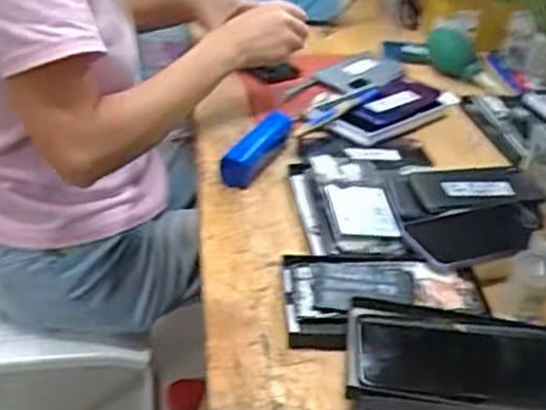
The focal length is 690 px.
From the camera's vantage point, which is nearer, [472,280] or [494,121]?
[472,280]

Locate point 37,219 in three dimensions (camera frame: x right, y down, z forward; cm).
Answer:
(-27.6, 1.8, 82.5)

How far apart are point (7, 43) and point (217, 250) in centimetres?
27.1

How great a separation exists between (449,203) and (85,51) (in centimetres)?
38.4

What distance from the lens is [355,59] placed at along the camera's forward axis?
3.320 feet

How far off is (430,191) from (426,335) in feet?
0.752

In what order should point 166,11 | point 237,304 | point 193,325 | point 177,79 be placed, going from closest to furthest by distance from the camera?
point 237,304, point 177,79, point 166,11, point 193,325

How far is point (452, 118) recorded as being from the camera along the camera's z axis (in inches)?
35.82

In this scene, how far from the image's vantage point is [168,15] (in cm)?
103.3

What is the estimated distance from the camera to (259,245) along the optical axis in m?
0.655

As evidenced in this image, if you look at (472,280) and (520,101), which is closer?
(472,280)

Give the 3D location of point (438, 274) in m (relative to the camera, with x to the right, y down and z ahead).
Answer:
(0.147, 0.062, 0.609)

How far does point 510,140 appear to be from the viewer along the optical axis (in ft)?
2.766

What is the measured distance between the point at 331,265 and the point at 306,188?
0.138 meters

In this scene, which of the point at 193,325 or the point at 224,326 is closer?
the point at 224,326

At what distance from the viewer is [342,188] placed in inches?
28.01

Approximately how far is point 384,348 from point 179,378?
3.007ft

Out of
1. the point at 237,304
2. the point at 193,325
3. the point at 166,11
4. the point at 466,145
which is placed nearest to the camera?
the point at 237,304

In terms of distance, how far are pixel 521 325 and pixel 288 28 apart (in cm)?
45.2

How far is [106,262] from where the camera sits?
85.0 cm

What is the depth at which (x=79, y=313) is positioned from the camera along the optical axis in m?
0.883

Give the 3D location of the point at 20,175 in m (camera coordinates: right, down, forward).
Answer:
(-0.283, -0.033, 0.791)

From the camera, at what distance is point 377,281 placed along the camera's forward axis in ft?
1.949
